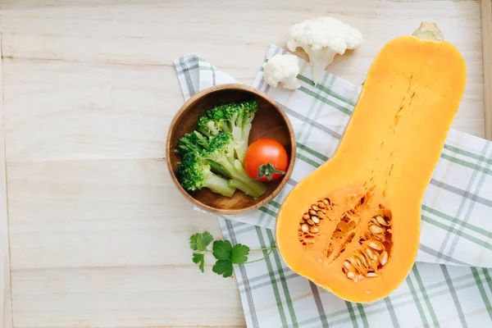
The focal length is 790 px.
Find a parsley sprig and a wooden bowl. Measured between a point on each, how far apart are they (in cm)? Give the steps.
Parsley sprig: pixel (221, 253), depth ≈ 72.4 cm
Wooden bowl: pixel (259, 129), depth ≈ 72.9 cm
Offset in the image plane ≈ 12.0 cm
Depth offset = 72.9 - 72.4 = 0.5 cm
Total distance = sqrt(offset in the image plane^2 + depth offset^2) = sqrt(12.0^2 + 0.5^2) = 12.0 cm
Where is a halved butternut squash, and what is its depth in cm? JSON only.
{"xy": [377, 173], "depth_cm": 65.3}
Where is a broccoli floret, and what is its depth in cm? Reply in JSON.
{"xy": [232, 164], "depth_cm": 70.9}
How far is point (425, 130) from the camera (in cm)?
65.0
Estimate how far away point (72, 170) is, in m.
0.746
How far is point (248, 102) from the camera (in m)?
0.711
